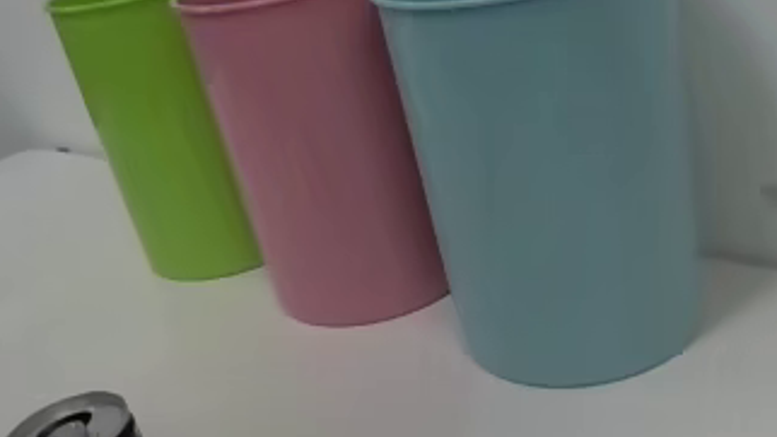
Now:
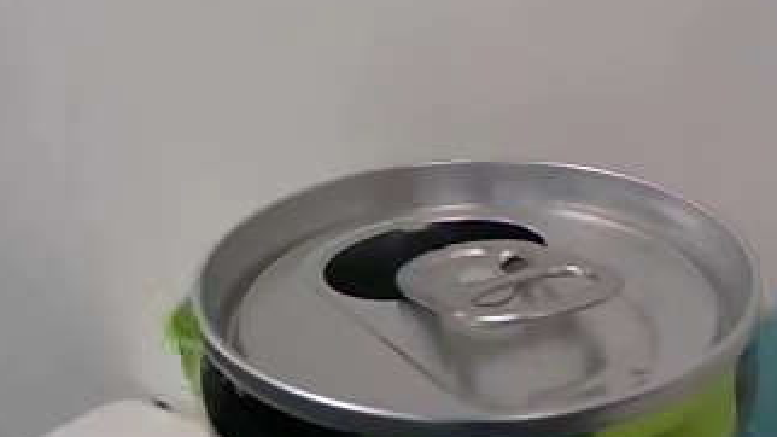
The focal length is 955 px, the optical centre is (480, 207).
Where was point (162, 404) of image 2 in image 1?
[64, 149]
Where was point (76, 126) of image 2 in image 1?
out of view
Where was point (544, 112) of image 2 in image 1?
out of view
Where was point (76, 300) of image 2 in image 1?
out of view
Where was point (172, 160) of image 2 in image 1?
out of view
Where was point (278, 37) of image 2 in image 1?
out of view
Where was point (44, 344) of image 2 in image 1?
out of view
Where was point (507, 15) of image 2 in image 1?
out of view
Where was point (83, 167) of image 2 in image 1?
out of view
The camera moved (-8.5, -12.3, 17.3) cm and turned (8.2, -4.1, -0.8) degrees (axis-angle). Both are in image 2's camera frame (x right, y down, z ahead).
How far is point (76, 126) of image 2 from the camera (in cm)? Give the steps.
In image 1: out of view, so can't triangulate
Depth ≈ 87.0 cm
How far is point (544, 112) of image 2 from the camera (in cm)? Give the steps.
In image 1: out of view, so can't triangulate
Depth ≈ 51.0 cm
